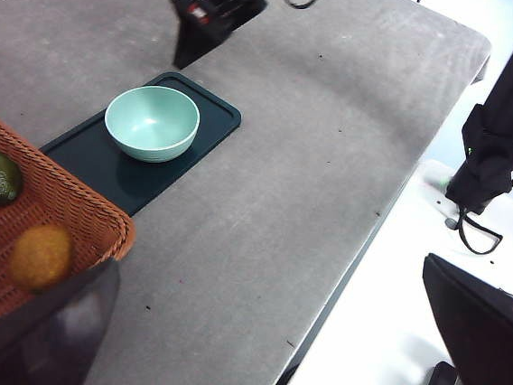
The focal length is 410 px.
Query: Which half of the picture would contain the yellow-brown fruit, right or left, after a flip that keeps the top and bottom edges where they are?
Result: right
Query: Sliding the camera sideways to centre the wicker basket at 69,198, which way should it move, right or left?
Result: left
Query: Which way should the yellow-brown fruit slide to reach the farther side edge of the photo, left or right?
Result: right
